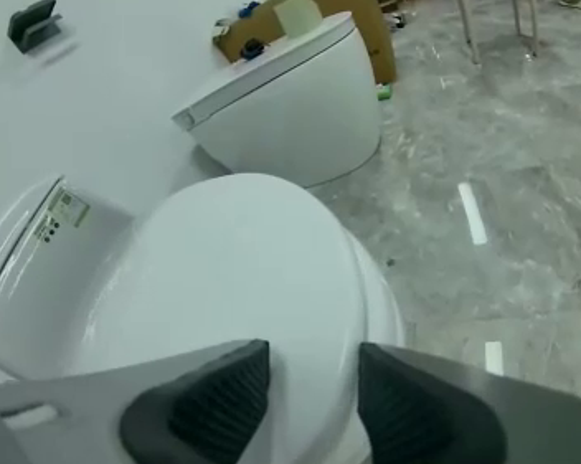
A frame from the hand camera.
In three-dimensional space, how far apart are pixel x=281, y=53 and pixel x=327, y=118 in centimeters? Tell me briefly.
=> Looks like 24 cm.
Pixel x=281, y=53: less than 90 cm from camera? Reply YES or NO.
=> YES
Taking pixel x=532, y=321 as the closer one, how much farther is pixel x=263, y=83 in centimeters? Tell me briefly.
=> Close to 30 cm.
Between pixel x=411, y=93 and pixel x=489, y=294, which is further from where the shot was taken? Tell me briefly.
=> I think pixel x=411, y=93.
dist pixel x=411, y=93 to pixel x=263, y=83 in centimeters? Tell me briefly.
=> 78 cm
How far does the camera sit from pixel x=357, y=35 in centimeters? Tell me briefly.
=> Maybe 59 cm.
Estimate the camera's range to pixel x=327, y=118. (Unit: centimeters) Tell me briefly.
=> Approximately 73 cm.
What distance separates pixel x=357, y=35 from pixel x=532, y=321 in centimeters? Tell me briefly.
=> I get 85 cm.
